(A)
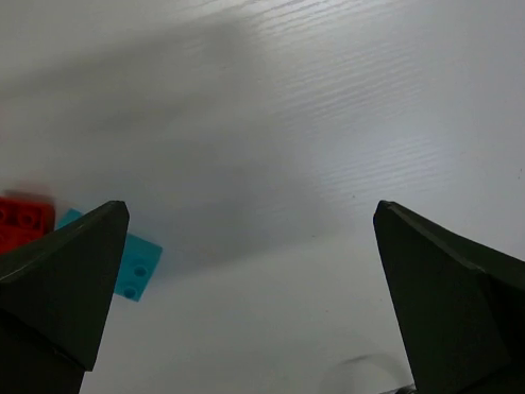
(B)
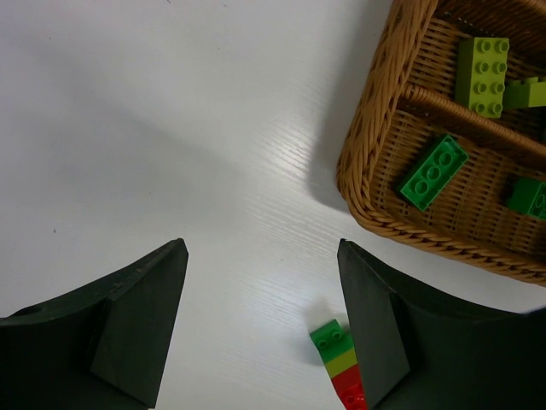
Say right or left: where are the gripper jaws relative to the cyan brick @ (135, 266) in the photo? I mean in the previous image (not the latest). Right.
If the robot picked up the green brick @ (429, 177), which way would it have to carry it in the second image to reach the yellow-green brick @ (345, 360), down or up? Down.
